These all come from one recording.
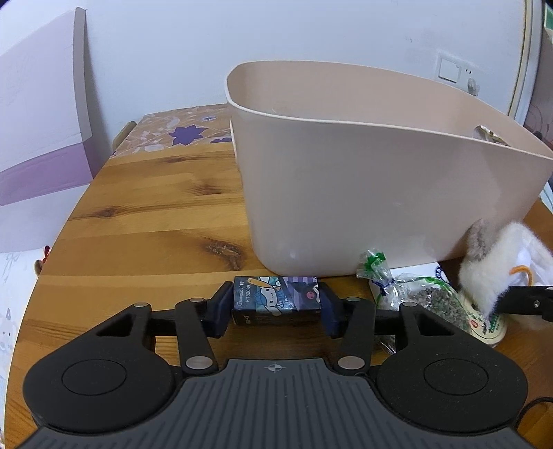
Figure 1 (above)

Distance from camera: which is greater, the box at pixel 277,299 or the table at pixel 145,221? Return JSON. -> {"value": "table"}
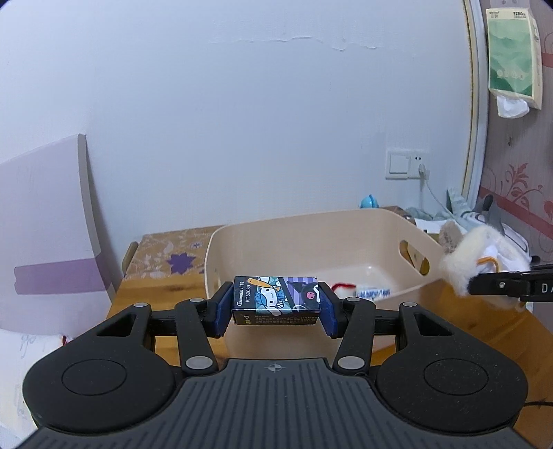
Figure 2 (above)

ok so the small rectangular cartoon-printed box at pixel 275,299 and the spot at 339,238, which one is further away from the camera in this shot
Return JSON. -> {"value": "spot at 339,238"}
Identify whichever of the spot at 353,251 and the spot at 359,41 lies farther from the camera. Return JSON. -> {"value": "spot at 359,41"}
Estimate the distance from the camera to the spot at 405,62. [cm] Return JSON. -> {"value_cm": 55.4}
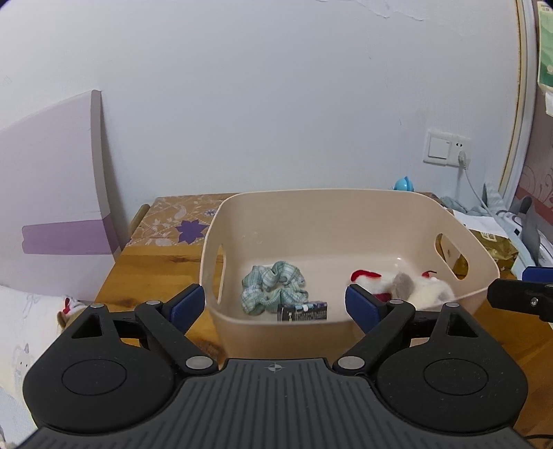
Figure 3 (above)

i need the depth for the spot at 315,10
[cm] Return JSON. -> {"value_cm": 38.9}
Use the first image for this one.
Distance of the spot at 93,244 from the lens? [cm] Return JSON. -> {"value_cm": 20.2}
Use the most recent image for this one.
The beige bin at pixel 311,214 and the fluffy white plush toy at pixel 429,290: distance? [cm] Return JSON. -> {"value_cm": 18.4}
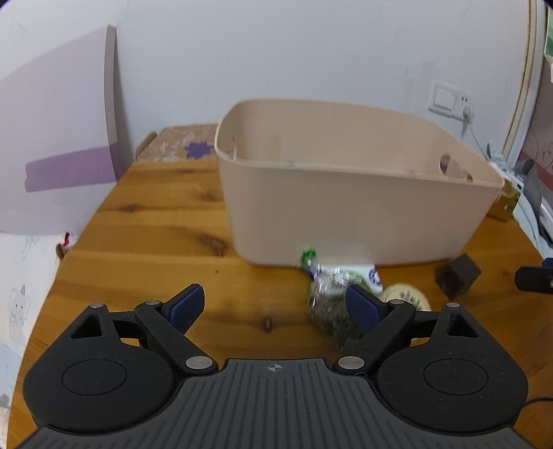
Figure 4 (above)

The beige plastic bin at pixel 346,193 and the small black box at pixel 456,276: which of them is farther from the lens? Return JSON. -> {"value": "small black box"}
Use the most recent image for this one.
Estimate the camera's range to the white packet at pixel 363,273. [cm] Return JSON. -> {"value_cm": 23.3}
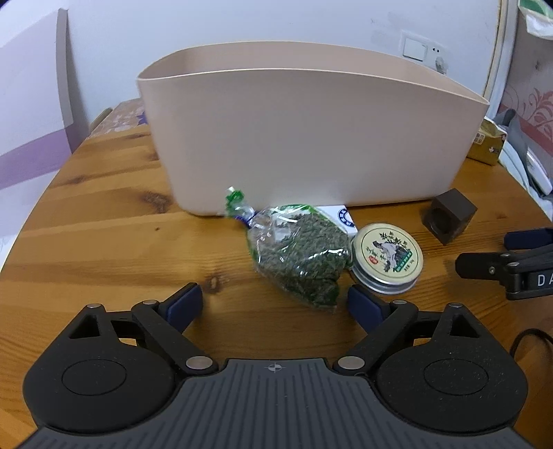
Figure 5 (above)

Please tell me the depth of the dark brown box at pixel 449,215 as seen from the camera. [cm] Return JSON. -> {"value_cm": 17.9}
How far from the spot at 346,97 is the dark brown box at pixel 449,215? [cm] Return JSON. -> {"value_cm": 13.2}
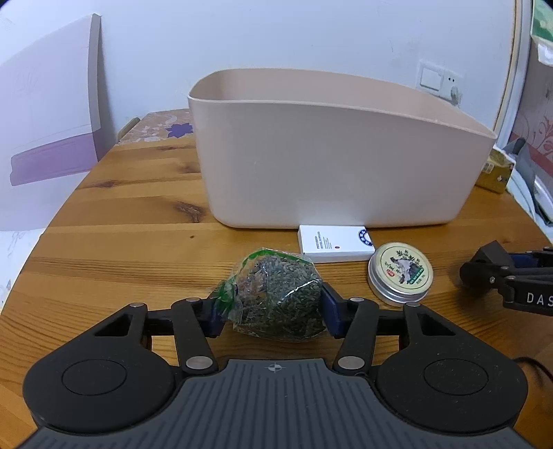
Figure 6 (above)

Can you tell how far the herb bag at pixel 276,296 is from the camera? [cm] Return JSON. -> {"value_cm": 12.7}
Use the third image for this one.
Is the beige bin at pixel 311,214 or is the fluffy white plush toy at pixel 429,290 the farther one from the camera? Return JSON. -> {"value": "beige bin"}
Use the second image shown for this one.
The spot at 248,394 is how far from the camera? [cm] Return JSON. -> {"value_cm": 4.9}
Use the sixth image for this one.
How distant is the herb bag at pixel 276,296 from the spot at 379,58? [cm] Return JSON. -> {"value_cm": 62.8}
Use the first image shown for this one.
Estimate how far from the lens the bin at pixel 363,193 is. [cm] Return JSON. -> {"value_cm": 11.5}
